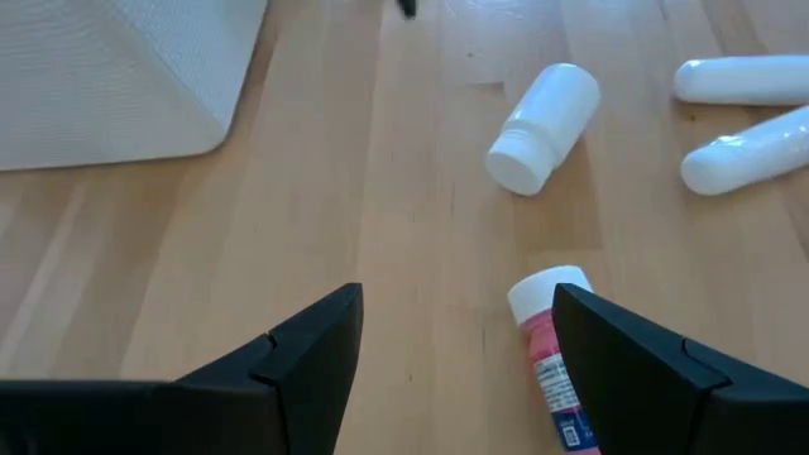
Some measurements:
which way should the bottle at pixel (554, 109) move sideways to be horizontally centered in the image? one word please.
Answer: Left
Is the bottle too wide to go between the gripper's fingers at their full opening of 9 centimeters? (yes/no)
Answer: No
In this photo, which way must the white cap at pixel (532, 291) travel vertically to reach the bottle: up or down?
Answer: Up
